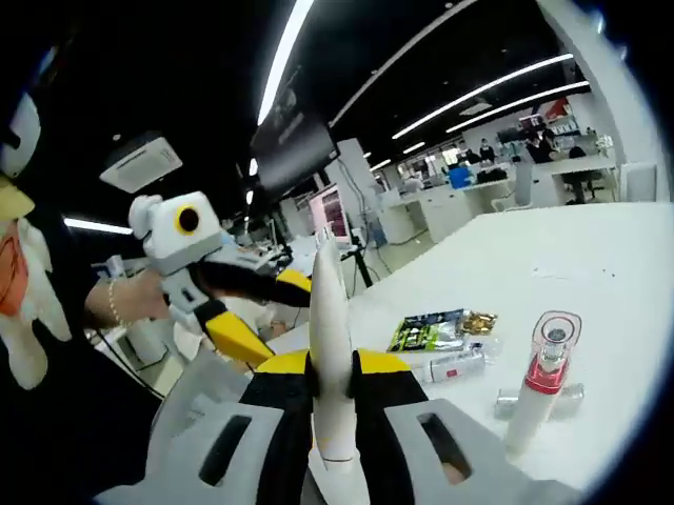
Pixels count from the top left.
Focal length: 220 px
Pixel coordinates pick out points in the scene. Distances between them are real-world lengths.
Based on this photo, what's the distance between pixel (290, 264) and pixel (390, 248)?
around 3.19 metres
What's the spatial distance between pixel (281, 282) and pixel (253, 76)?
around 2.73 metres
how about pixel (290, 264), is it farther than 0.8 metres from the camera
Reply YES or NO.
YES
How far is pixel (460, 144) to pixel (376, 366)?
around 6.39 metres
